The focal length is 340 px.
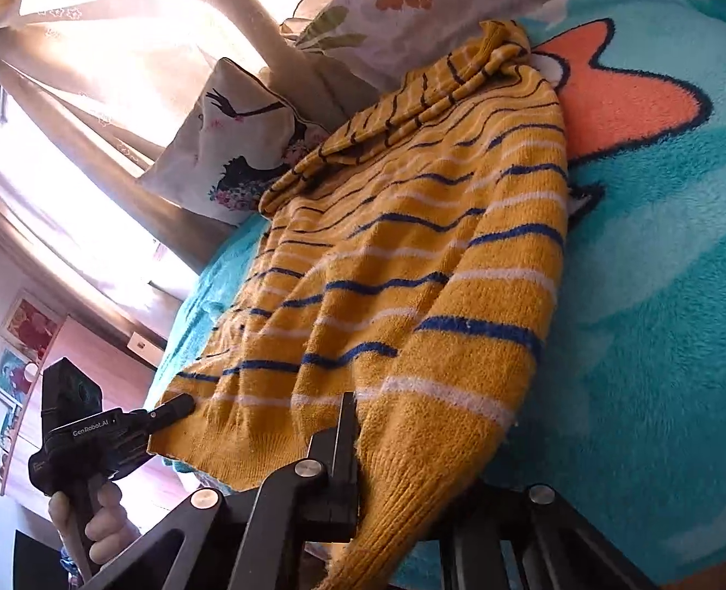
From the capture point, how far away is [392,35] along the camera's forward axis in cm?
37.6

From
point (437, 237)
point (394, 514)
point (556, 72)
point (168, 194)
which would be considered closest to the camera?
point (394, 514)

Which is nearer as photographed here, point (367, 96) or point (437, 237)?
point (437, 237)

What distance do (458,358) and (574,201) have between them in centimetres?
10.0

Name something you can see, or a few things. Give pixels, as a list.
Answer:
- bright curtained window (72, 75)
- sweater (425, 277)
- blanket (697, 266)

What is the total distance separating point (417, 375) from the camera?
0.08 meters

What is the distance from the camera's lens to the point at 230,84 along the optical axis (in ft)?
1.40

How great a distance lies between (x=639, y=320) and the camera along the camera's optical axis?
7.7 cm

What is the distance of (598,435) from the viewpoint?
7.1cm

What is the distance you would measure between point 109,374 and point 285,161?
1.83m

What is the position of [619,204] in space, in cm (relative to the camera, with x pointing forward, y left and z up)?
(10.1, -10.2, 3.8)

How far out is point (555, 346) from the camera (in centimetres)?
9.7

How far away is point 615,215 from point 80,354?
7.420ft

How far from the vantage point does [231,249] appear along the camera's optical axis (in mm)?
597

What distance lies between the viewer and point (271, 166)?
1.877ft

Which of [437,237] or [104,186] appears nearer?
[437,237]

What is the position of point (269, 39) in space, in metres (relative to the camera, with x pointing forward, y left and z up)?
(0.428, 0.157, 0.434)

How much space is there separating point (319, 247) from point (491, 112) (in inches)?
6.21
